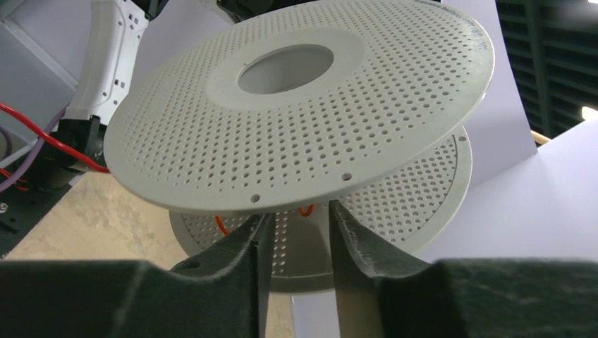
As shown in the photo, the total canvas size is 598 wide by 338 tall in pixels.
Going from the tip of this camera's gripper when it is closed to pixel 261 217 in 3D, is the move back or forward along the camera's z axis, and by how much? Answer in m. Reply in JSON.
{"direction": "back", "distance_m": 0.036}

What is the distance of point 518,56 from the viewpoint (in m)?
2.522

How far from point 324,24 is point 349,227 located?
0.450 ft

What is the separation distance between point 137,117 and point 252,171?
0.088 metres

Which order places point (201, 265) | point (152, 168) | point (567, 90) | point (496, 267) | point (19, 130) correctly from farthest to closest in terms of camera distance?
point (567, 90)
point (19, 130)
point (152, 168)
point (201, 265)
point (496, 267)

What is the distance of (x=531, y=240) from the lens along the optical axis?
78.4cm

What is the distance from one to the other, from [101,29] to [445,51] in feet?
1.625

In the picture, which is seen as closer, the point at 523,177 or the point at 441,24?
the point at 441,24

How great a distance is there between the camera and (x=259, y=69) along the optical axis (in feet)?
0.586

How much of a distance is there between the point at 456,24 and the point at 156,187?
0.159 meters

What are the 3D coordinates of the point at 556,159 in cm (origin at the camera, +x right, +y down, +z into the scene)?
(76.0, -4.4, 91.2)

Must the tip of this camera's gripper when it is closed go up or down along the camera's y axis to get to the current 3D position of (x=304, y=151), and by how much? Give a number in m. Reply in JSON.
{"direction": "up", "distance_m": 0.024}

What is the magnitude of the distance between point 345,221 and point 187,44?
0.694 meters

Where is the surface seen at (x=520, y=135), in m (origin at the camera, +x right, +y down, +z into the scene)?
(0.661, -0.118, 0.927)

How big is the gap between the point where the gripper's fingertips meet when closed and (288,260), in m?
0.028

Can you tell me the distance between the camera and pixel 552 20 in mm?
2102

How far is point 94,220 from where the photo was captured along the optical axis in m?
0.523

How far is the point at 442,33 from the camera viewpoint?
14.8cm

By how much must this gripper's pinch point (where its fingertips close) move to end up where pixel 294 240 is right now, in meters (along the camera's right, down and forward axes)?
(-0.004, 0.019, 0.007)

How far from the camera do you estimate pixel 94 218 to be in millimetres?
522

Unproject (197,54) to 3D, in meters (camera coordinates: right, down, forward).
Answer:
(-0.070, -0.078, 0.198)

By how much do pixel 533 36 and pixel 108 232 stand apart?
296.4cm

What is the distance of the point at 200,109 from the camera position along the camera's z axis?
149mm

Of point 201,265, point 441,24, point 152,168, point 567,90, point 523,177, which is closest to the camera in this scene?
point 201,265

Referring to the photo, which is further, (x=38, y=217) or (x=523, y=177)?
(x=523, y=177)

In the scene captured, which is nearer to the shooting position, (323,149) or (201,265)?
(201,265)

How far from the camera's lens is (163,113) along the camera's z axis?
0.155 meters
